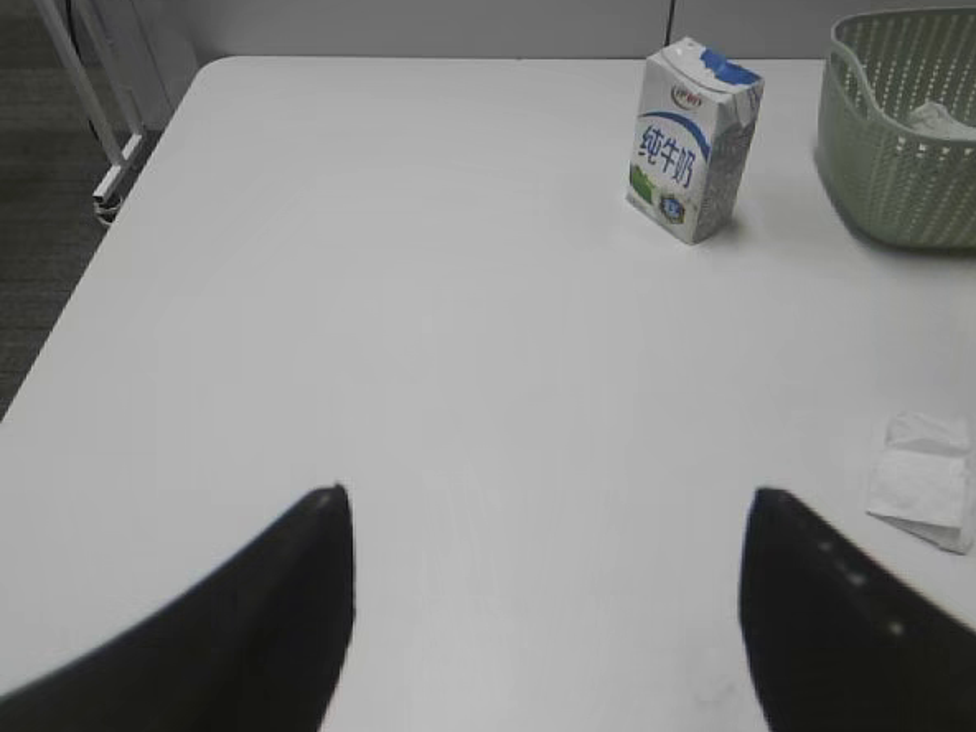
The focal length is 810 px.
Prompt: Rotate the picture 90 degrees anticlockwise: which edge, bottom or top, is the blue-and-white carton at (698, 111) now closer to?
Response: top

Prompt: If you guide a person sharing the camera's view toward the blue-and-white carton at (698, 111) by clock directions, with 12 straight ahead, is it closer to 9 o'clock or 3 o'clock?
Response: 3 o'clock

